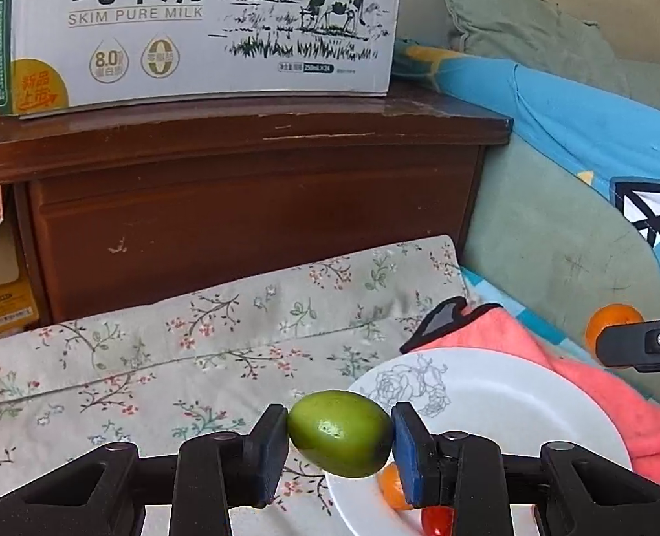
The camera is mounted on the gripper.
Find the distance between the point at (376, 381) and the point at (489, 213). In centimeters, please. Roughly 28.8 centimeters
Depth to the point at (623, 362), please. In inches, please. Roughly 6.9 inches
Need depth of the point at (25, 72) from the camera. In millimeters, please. Roughly 284 millimeters
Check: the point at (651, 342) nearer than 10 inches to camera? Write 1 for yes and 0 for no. 1
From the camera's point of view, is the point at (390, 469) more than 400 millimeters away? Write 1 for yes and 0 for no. 0
